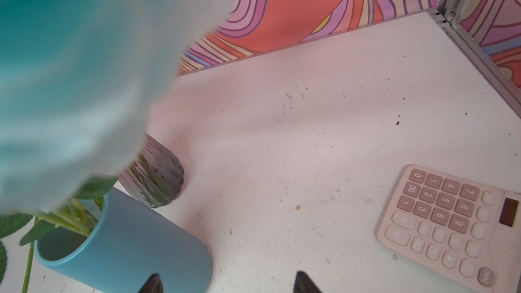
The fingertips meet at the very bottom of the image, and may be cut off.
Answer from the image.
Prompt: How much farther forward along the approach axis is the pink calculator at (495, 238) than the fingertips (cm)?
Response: Roughly 12.9 cm

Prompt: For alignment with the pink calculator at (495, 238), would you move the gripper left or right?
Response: Right

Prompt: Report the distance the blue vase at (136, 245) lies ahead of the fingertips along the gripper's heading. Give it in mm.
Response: Roughly 94 mm

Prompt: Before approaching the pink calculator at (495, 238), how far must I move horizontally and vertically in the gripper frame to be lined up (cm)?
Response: Right 28.9 cm, down 10.5 cm

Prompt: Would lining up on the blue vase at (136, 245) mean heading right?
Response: Nope

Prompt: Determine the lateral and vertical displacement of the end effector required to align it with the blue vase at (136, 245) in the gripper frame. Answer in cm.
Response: Left 8.2 cm, down 8.1 cm

